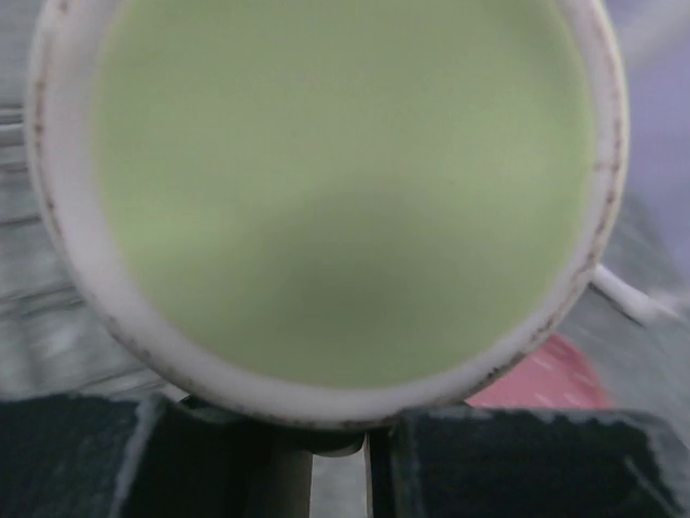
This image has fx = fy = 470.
the spot at pixel (479, 140) depth value (mm) = 69
the spot at pixel (70, 145) depth value (mm) = 66
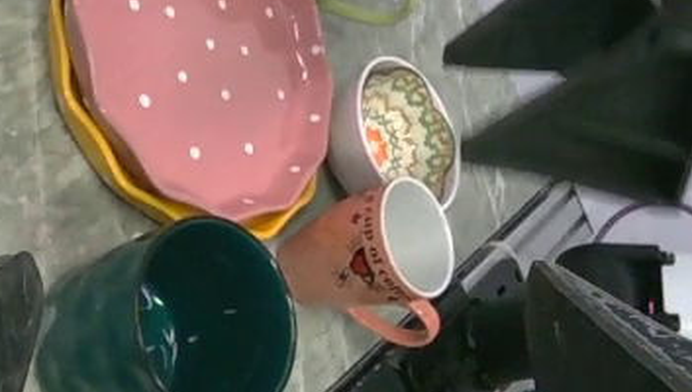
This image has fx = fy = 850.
the spot at pixel (520, 108) depth value (mm) = 313
the spot at pixel (22, 300) depth value (mm) = 142
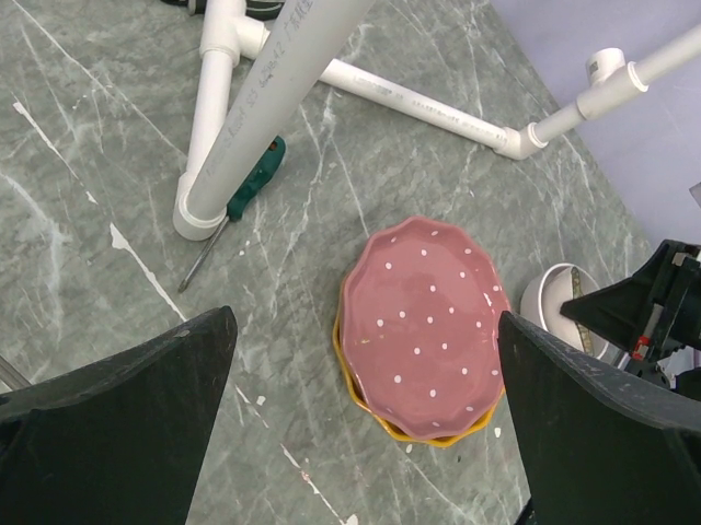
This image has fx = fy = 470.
the spot at pixel (562, 494) depth value (mm) = 93
the spot at pixel (359, 430) depth value (mm) = 405
